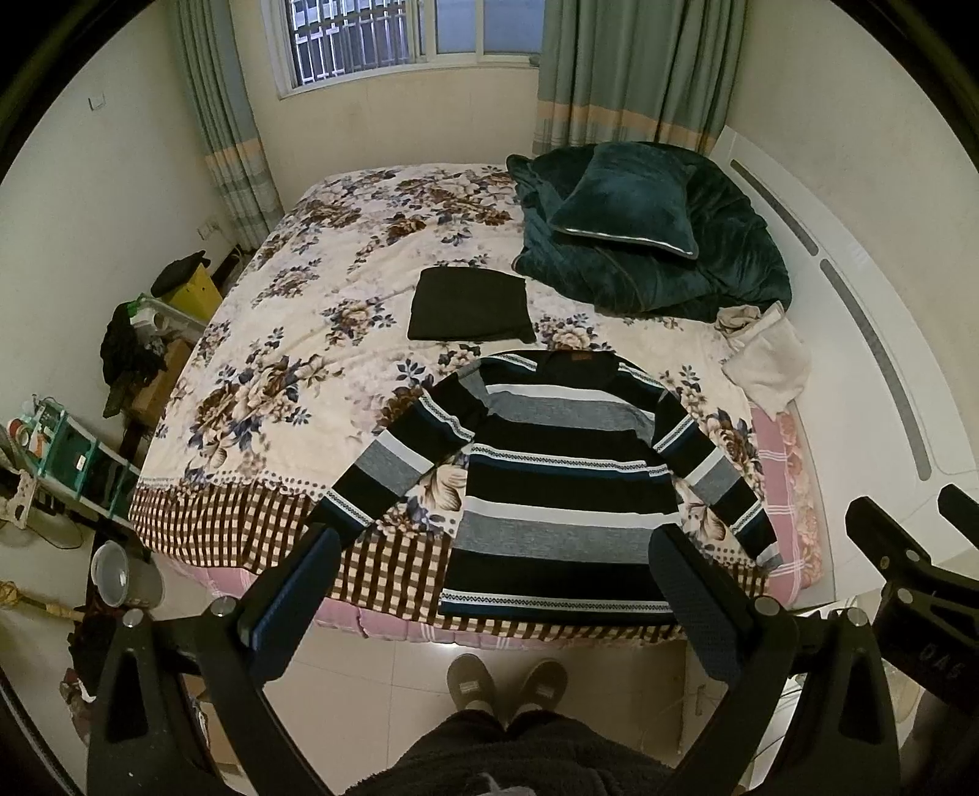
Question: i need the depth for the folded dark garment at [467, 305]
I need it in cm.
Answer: Roughly 92.5 centimeters.

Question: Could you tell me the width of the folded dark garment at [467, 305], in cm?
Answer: That'd be about 29.8 centimeters.

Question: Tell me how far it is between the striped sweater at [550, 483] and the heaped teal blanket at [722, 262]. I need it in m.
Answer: About 0.773 meters.

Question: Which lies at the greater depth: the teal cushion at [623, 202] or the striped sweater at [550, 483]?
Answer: The teal cushion sits farther back.

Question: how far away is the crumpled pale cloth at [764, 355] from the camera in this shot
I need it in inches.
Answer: Estimated at 31.4 inches.

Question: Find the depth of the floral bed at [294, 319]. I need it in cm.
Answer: Roughly 93.9 centimeters.

